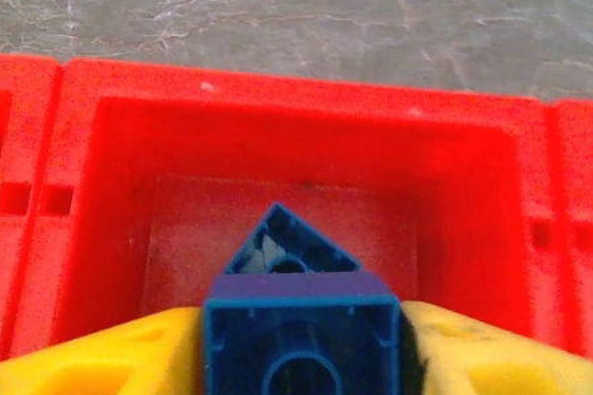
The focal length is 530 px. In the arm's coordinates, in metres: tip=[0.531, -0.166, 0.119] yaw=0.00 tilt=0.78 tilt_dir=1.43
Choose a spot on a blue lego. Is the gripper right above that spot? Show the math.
Blue lego: at (301, 378)
Going straight down, the gripper lands at: (294, 332)
Offset right in the picture ≈ 0.000 m
Offset up in the picture ≈ -0.007 m
Picture right, in the arm's axes = (cos(yaw), sin(yaw)) = (cos(0.00), sin(0.00)) = (1.000, 0.000)
Picture up, in the arm's axes = (-sin(yaw), cos(yaw)) = (0.000, 1.000)
Move = offset right × picture right + offset up × picture up = 0.000 × (1.000, 0.000) + (-0.007) × (0.000, 1.000) = (0.000, -0.007) m
New position = tip + move = (0.531, -0.166) + (0.000, -0.007) = (0.531, -0.173) m
Length of the move = √(0.000² + (-0.007)²) = 0.007 m
Lined up (within 0.02 m)? 0.007 < 0.02, so yes
